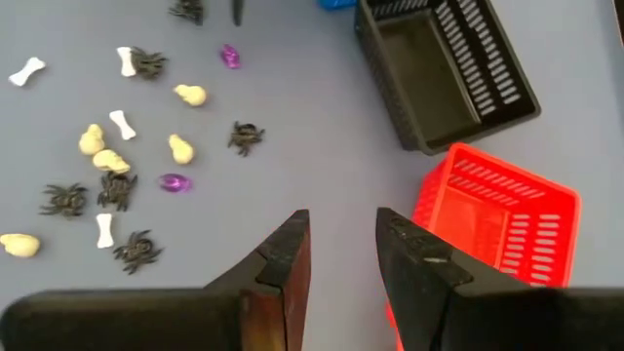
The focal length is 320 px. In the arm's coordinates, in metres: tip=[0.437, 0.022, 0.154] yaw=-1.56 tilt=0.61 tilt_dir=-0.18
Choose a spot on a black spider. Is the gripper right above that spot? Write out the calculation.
Black spider: at (137, 253)
Where the gripper would land: (297, 241)
Offset right in the picture ≈ -0.121 m
Offset up in the picture ≈ -0.010 m
Picture right, in the arm's axes = (cos(yaw), sin(yaw)) = (cos(-1.56), sin(-1.56)) = (0.011, -1.000)
Picture up, in the arm's axes = (-sin(yaw), cos(yaw)) = (1.000, 0.011)
Move = offset right * picture right + offset up * picture up = -0.121 * (0.011, -1.000) + (-0.010) * (1.000, 0.011) = (-0.011, 0.121) m
Goal = tip + move = (0.437, 0.022) + (-0.011, 0.121) = (0.426, 0.143) m
Distance to move = sqrt((-0.011)^2 + 0.121^2) = 0.121 m
Lined up (within 0.02 m)? 0.121 >= 0.02, so no
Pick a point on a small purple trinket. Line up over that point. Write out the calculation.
Small purple trinket: at (174, 183)
Where the gripper would land: (297, 241)
Offset right in the picture ≈ -0.100 m
Offset up in the picture ≈ 0.043 m
Picture right, in the arm's axes = (cos(yaw), sin(yaw)) = (cos(-1.56), sin(-1.56)) = (0.011, -1.000)
Picture up, in the arm's axes = (-sin(yaw), cos(yaw)) = (1.000, 0.011)
Move = offset right * picture right + offset up * picture up = -0.100 * (0.011, -1.000) + 0.043 * (1.000, 0.011) = (0.042, 0.100) m
Goal = tip + move = (0.437, 0.022) + (0.042, 0.100) = (0.479, 0.122) m
Distance to move = sqrt(0.042^2 + 0.100^2) = 0.108 m
Already lined up (within 0.02 m)? 0.108 >= 0.02, so no
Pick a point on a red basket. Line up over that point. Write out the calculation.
Red basket: at (497, 210)
Where the gripper would land: (297, 241)
Offset right in the picture ≈ 0.184 m
Offset up in the picture ≈ 0.030 m
Picture right, in the arm's axes = (cos(yaw), sin(yaw)) = (cos(-1.56), sin(-1.56)) = (0.011, -1.000)
Picture up, in the arm's axes = (-sin(yaw), cos(yaw)) = (1.000, 0.011)
Move = offset right * picture right + offset up * picture up = 0.184 * (0.011, -1.000) + 0.030 * (1.000, 0.011) = (0.032, -0.184) m
Goal = tip + move = (0.437, 0.022) + (0.032, -0.184) = (0.469, -0.162) m
Distance to move = sqrt(0.032^2 + (-0.184)^2) = 0.187 m
Already lined up (within 0.02 m)? 0.187 >= 0.02, so no
